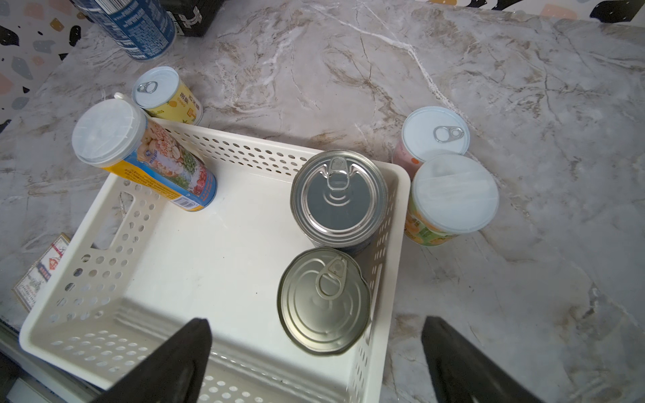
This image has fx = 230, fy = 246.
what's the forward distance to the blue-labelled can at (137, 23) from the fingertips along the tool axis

It's 0.319 meters.

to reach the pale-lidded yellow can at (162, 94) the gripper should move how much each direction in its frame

0.232 meters to the left, 0.069 meters up and 0.299 meters forward, gripper frame.

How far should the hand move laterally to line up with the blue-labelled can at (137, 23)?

About 0.253 meters to the left, I think.

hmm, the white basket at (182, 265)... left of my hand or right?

The answer is left.

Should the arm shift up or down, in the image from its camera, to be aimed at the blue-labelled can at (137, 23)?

Up, in the image.

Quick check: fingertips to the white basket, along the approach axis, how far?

Something like 0.175 meters.

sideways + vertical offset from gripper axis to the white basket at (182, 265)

In the gripper frame, pointing the fingers straight at the white basket at (182, 265) calls for a shift of 0.186 meters to the left and 0.123 meters down.

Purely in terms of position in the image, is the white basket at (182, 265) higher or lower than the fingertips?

The white basket at (182, 265) is higher in the image.

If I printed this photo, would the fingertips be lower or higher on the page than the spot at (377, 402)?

The fingertips are higher in the photo.

